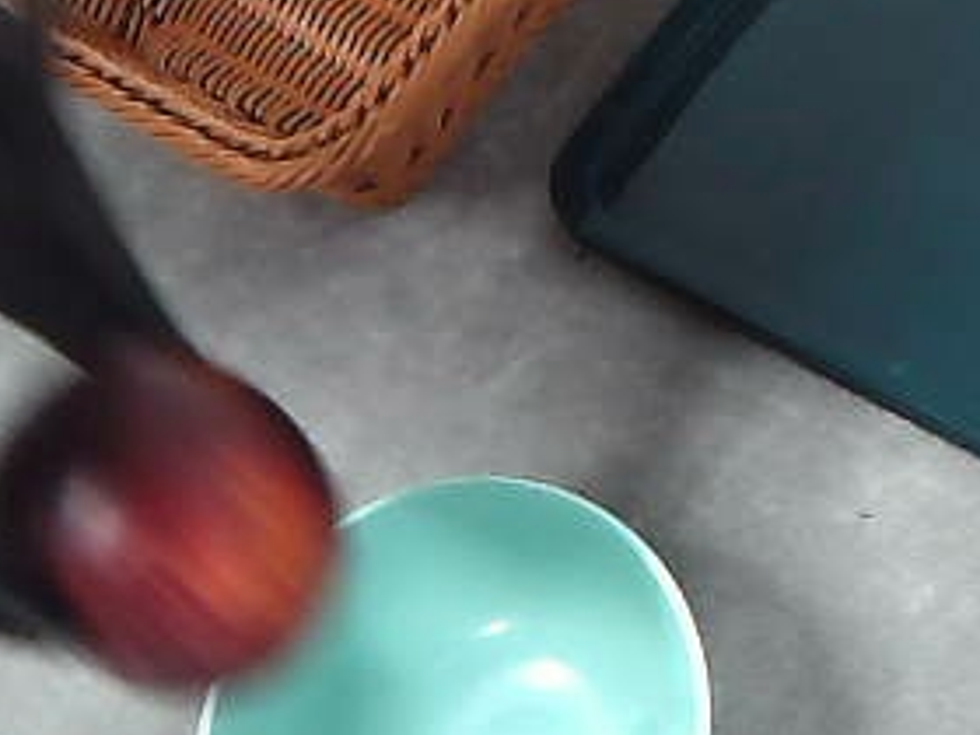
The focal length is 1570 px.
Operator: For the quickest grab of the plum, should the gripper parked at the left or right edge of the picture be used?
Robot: left
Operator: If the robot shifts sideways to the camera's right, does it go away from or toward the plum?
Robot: away from
